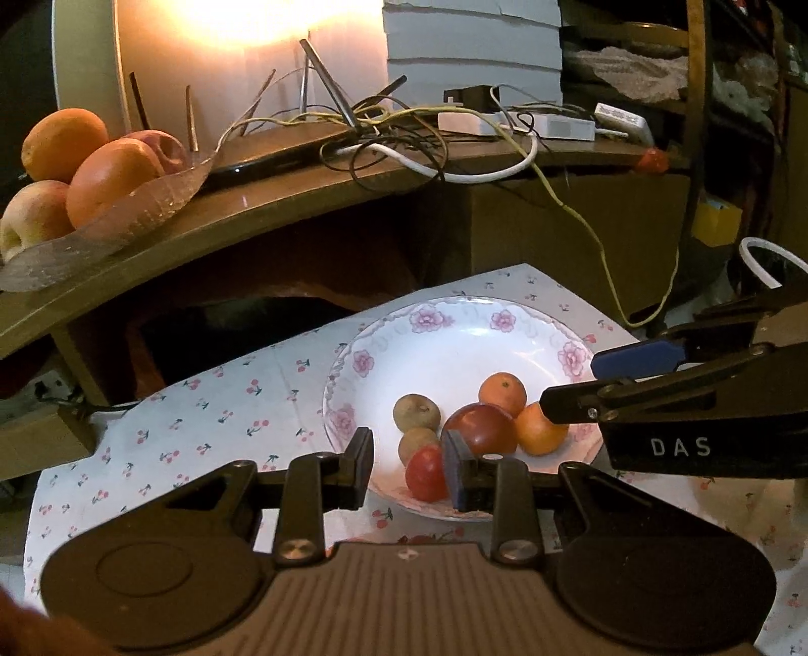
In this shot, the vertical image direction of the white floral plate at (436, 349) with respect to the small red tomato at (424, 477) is up.
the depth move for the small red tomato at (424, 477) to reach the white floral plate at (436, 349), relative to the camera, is farther
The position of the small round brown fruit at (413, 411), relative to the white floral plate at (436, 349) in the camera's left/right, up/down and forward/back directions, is 0.018 meters left, 0.037 meters down and 0.067 meters back.
